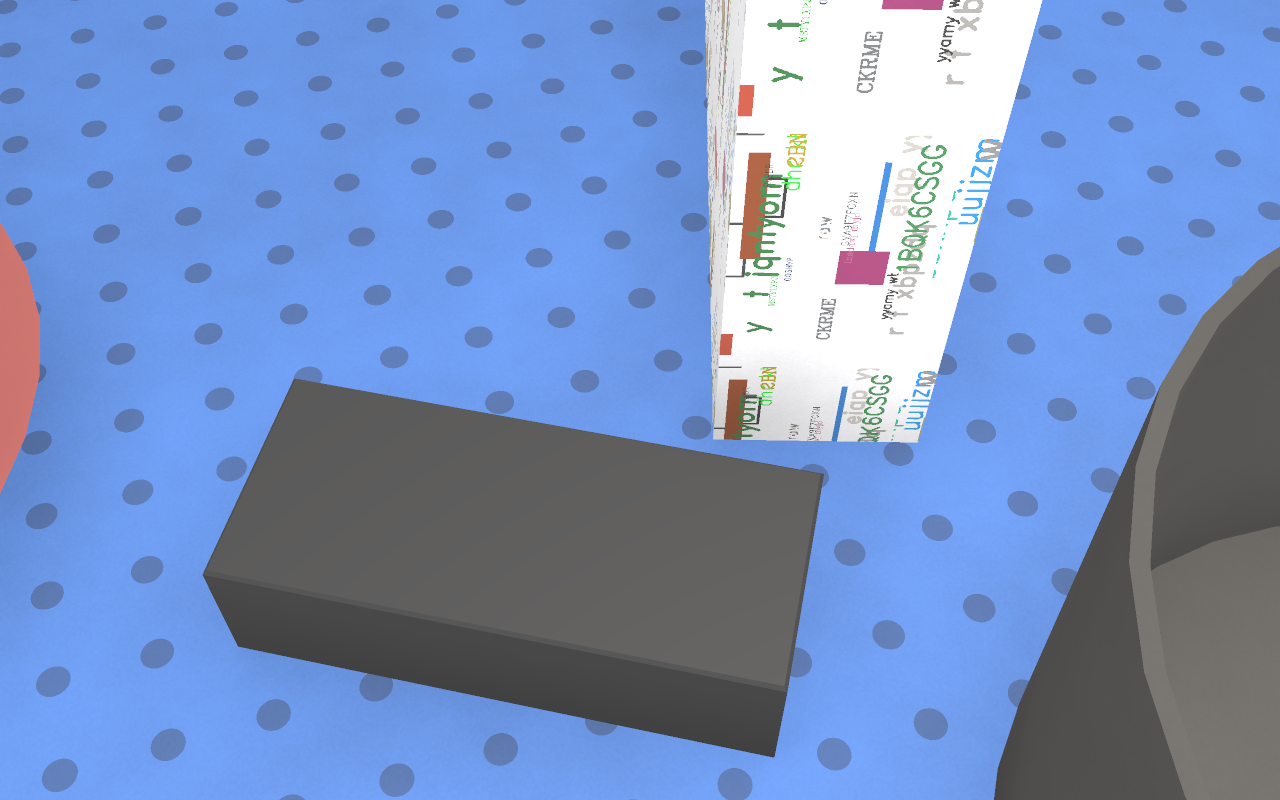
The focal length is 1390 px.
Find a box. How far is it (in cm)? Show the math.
Position in the image: (522, 563)
Edge pixels: (236, 503), (799, 615)
Apparent size = sqrt((799 - 236)^2 + (615 - 503)^2) = 574 px
Actual size: about 12.3 cm
Distance from the camera = focal length * actual size / apparent size = 1390 * 12.3 / 574 = 29.8 cm
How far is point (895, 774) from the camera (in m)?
0.302
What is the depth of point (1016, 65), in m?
0.257
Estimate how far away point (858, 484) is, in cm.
34.7
